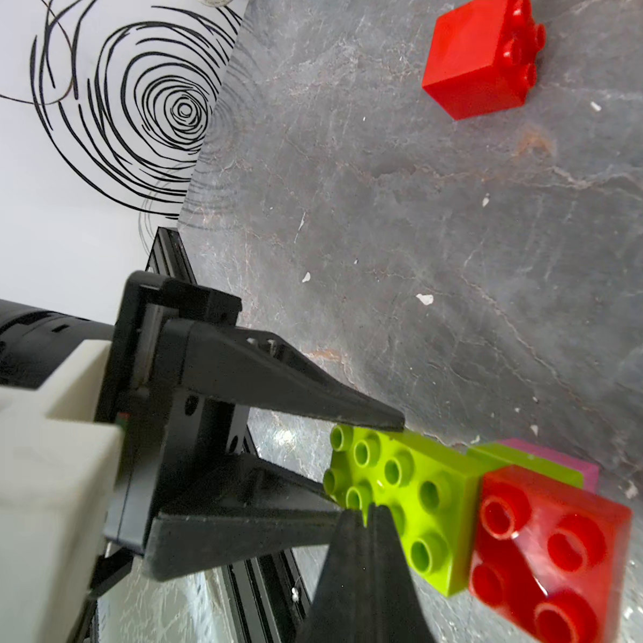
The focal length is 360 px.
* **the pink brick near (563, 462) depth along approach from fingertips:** 3.0 centimeters
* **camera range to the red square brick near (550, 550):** 8.6 centimeters
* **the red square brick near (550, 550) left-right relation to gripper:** Right
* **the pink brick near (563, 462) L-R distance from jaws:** 7.0 centimeters right
